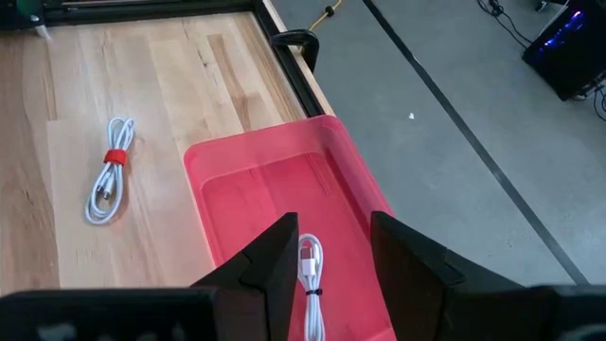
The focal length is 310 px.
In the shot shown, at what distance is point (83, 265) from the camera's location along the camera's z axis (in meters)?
0.303

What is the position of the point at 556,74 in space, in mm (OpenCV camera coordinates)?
(1771, -691, 2167)

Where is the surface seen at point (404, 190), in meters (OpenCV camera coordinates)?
(0.468, 0.093, 1.477)

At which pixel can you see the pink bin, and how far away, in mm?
(283, 180), 396 mm

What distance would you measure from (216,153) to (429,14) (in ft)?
8.403

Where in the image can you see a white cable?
(310, 270)

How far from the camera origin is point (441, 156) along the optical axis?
1634 millimetres

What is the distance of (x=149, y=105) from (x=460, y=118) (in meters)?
1.817

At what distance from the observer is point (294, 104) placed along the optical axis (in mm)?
464

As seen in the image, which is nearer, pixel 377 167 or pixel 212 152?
pixel 212 152

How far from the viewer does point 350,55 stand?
1911 millimetres

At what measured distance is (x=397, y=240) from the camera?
81mm

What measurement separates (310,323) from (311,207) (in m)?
0.134

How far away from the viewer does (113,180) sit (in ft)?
1.116

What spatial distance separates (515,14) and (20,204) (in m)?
3.465

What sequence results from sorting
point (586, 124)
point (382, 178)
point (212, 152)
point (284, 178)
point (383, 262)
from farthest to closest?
point (586, 124) > point (382, 178) > point (284, 178) > point (212, 152) > point (383, 262)

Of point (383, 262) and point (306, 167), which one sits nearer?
point (383, 262)

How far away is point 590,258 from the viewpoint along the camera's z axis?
1502 mm

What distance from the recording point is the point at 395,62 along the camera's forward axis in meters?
1.962
